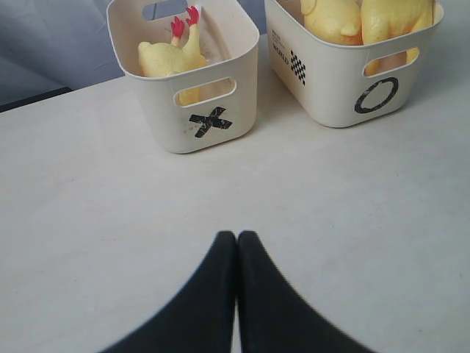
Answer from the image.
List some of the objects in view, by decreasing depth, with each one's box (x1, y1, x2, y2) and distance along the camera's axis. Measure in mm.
1. yellow rubber chicken: [300, 0, 362, 45]; 494 mm
2. yellow rubber chicken: [138, 7, 207, 106]; 485 mm
3. beige plastic bin: [107, 0, 259, 153]; 478 mm
4. beige plastic bin: [265, 0, 444, 128]; 475 mm
5. yellow rubber chicken: [361, 0, 435, 76]; 460 mm

